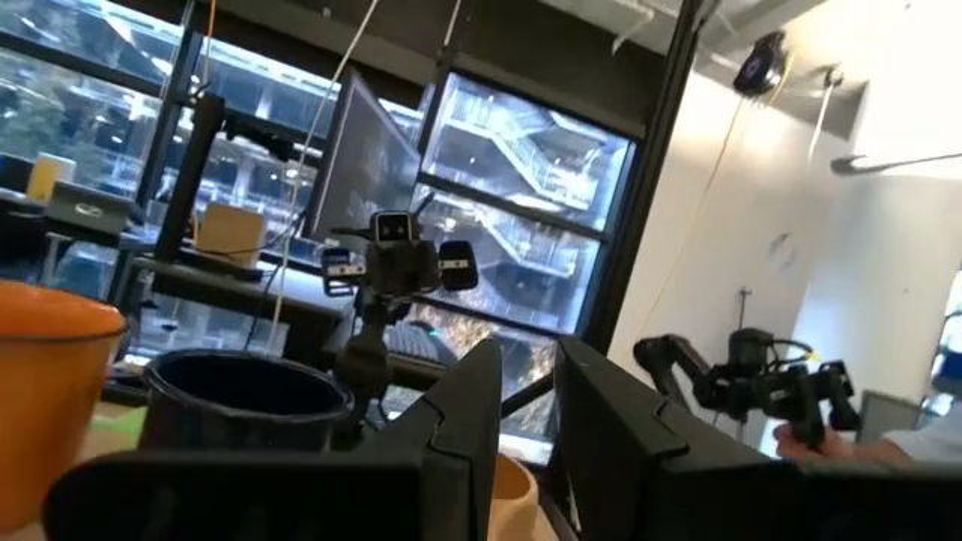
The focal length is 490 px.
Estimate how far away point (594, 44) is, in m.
3.690
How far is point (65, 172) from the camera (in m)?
1.867
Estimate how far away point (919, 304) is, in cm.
310.5
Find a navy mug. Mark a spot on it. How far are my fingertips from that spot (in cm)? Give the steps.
Where the fingertips would meet: pixel (530, 361), depth ≈ 11.0 cm
Navy mug: pixel (251, 420), depth ≈ 21.7 cm
Forward = object depth - fingertip depth = 21.7 - 11.0 = 10.7 cm
Right of the fingertips ≈ -11.5 cm
Down from the fingertips ≈ 4.6 cm
Total distance = √(forward² + right² + down²) = √(10.7² + (-11.5)² + 4.6²) = 16.4 cm
